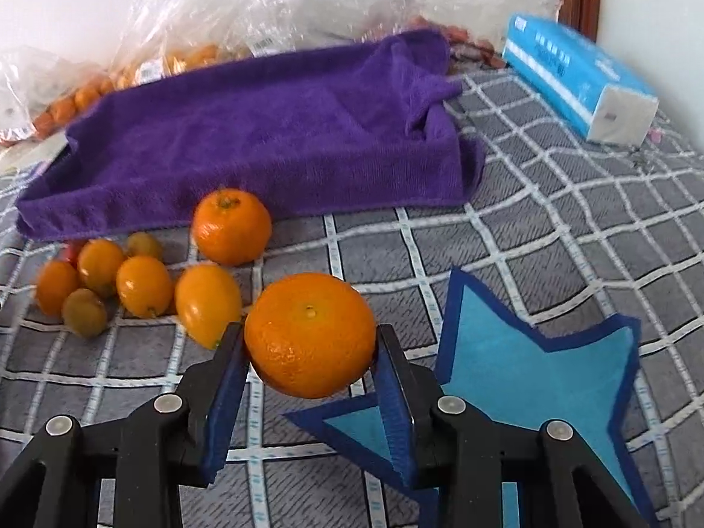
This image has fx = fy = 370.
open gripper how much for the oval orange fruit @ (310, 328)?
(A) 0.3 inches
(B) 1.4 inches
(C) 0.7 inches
B
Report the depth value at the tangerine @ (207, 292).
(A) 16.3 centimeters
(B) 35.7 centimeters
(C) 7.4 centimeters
A
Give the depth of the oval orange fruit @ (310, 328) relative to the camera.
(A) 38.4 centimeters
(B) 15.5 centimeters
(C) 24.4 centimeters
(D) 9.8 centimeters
D
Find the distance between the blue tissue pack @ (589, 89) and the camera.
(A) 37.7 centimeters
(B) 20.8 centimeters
B
